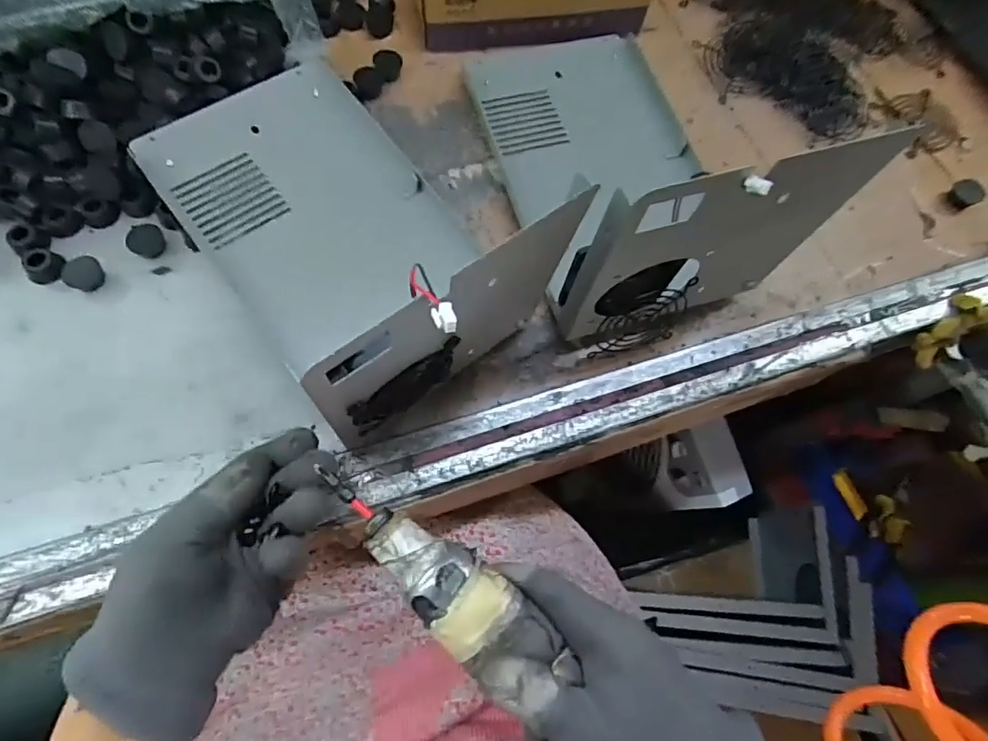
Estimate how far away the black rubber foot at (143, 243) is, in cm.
39.5
